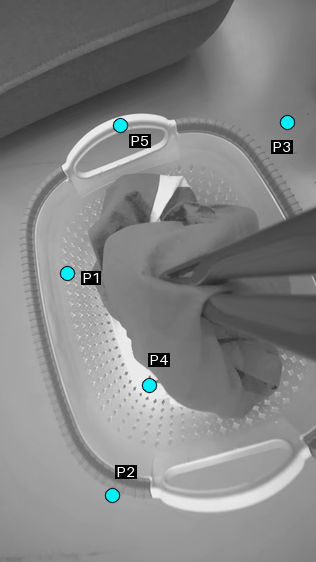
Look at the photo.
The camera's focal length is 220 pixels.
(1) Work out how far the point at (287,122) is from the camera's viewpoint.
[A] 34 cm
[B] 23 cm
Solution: [A]
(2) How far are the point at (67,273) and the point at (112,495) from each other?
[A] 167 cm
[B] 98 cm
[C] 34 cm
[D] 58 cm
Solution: [C]
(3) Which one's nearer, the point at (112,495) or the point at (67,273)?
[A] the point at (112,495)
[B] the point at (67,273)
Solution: [B]
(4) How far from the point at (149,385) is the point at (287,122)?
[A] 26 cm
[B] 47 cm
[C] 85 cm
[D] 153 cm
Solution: [B]
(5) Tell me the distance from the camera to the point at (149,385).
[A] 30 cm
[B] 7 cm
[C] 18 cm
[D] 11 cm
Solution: [A]
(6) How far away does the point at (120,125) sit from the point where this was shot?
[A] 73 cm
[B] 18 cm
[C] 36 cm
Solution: [B]
